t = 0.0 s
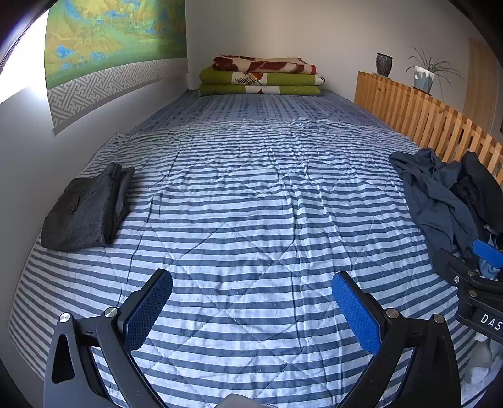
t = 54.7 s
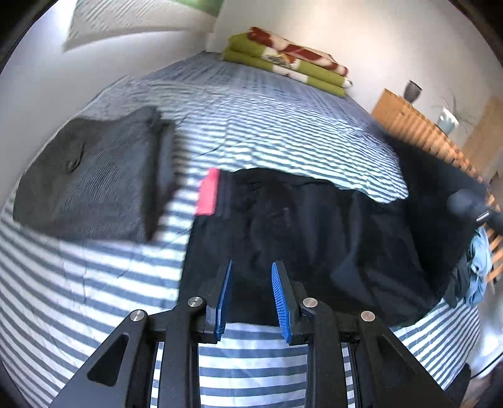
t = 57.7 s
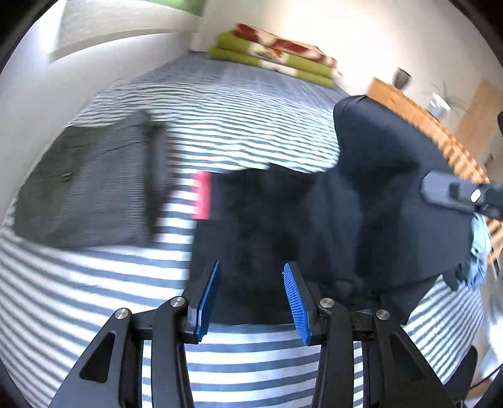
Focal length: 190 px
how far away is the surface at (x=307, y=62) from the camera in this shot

104.1 centimetres

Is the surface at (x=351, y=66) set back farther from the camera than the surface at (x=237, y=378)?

yep

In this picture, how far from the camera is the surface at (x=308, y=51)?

98.6 centimetres

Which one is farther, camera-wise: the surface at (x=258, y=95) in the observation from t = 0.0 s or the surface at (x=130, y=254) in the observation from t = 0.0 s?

the surface at (x=258, y=95) in the observation from t = 0.0 s

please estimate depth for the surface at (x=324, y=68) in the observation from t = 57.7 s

107.4 centimetres

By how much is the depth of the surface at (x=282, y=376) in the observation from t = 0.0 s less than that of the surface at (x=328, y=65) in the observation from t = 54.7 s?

77.3 centimetres

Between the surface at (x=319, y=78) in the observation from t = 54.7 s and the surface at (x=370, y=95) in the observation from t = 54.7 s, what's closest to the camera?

the surface at (x=319, y=78) in the observation from t = 54.7 s

